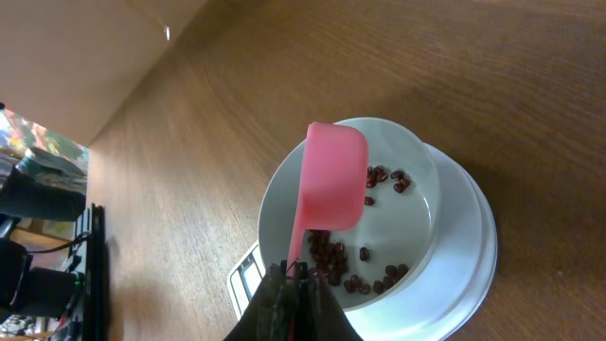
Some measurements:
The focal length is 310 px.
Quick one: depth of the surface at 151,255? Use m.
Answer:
Approx. 0.435 meters.
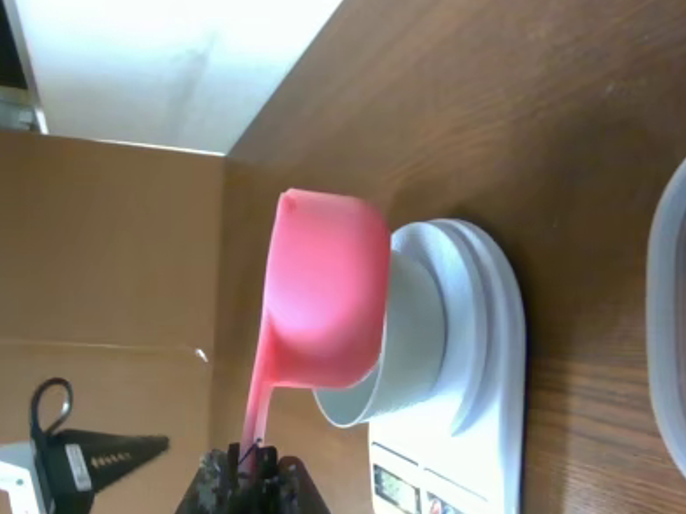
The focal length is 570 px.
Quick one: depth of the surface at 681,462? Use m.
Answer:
Approx. 0.171 meters.
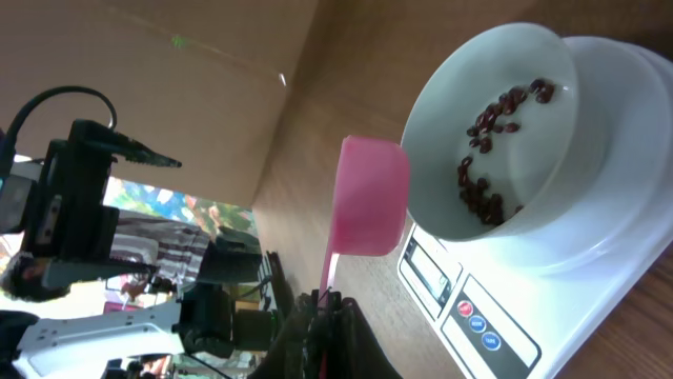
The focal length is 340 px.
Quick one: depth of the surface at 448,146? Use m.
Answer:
Approx. 0.244 meters.
